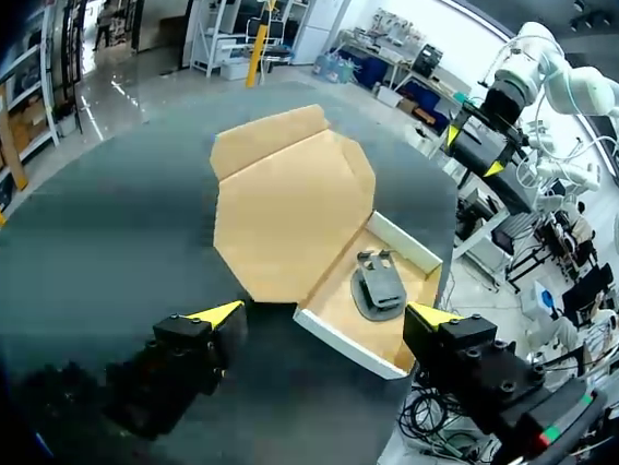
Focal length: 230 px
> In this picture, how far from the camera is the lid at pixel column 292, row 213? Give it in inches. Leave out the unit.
9
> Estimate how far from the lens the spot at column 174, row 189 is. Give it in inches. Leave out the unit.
12
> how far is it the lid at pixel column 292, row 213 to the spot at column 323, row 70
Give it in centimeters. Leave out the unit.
399
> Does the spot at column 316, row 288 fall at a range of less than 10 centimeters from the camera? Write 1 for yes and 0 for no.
0
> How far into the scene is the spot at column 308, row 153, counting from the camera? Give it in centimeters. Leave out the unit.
26
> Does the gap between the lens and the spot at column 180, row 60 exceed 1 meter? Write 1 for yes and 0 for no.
1
